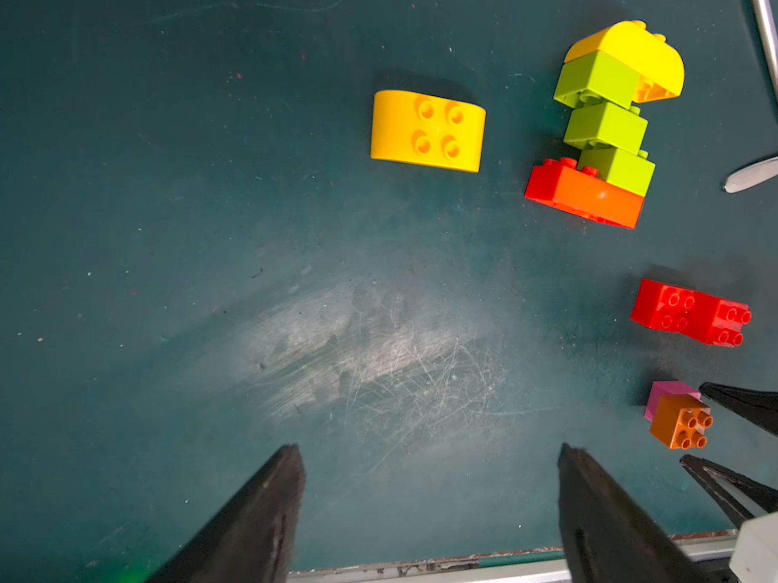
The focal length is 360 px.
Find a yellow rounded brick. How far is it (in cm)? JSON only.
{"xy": [426, 130], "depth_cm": 18.4}
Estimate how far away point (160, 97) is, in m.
0.165
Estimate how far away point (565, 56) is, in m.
0.220
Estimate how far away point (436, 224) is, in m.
0.218
